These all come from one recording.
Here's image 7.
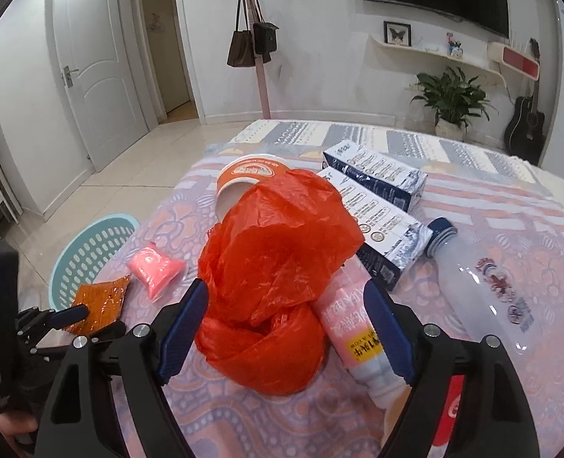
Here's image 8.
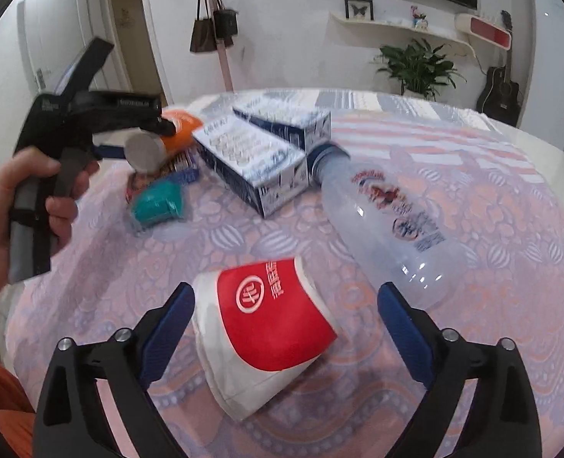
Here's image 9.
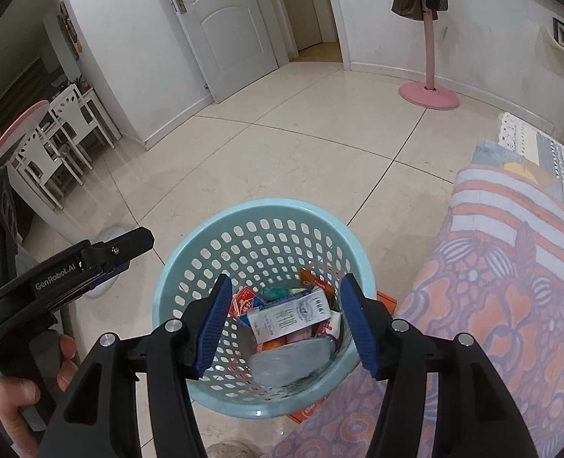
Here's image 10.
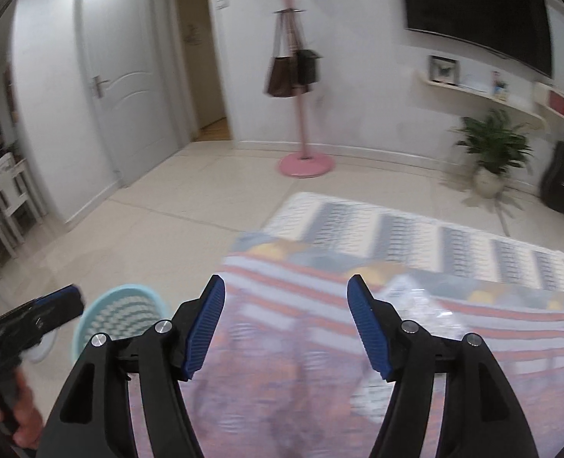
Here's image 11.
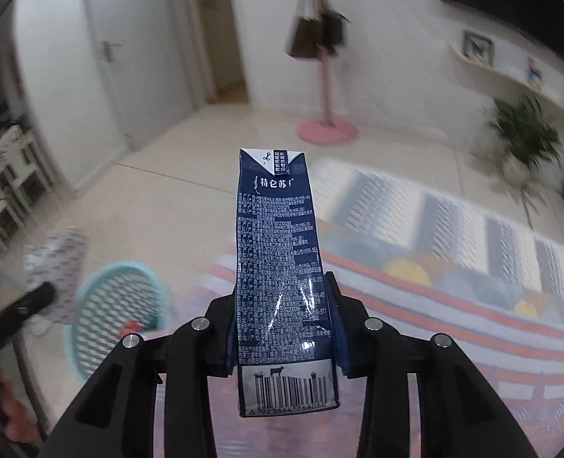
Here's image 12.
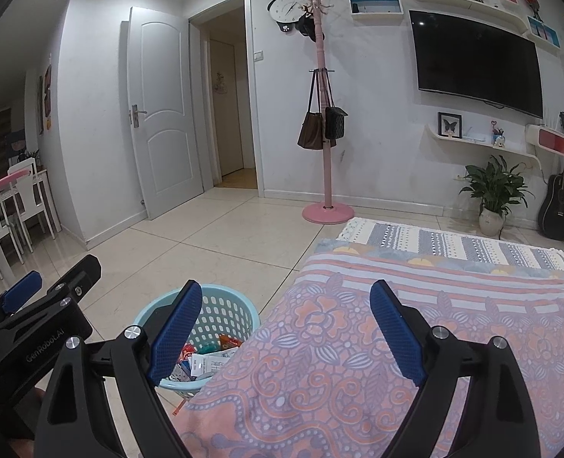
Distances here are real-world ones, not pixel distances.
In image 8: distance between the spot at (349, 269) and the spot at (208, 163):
7 in
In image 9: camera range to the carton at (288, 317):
13 in
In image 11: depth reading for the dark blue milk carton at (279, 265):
4 in
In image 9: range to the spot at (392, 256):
22 in
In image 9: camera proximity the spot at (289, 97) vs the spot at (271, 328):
the spot at (271, 328)
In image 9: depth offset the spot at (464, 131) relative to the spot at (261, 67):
-39 in
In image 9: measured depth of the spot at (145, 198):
42 in
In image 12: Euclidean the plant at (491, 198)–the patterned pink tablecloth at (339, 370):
56 in
